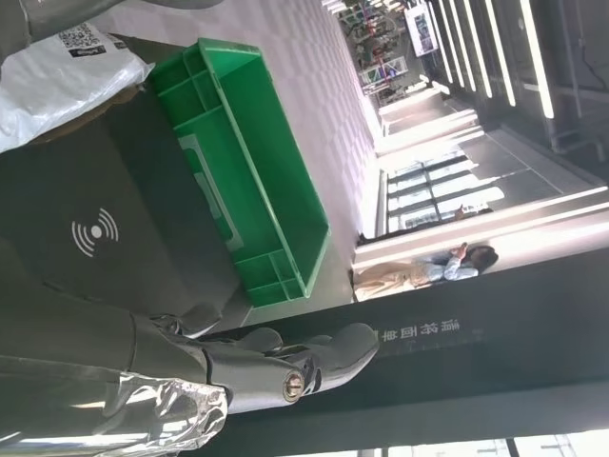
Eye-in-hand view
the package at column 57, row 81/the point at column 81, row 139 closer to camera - The package at column 57, row 81.
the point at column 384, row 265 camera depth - 3786 mm.
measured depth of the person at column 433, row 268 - 3639 mm.
